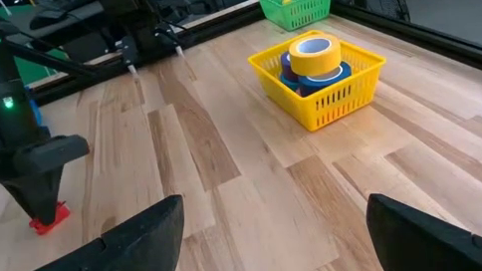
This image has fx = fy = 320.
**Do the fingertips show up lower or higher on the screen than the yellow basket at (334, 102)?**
Lower.

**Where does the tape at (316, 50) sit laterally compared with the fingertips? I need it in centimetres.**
7.0 centimetres right.

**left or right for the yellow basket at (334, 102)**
Right.

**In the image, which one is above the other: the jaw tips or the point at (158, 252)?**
The jaw tips.

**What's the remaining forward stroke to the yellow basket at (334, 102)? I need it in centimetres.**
Approx. 26.0 centimetres.

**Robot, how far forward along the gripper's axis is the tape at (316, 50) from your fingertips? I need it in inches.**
Approx. 12.3 inches.

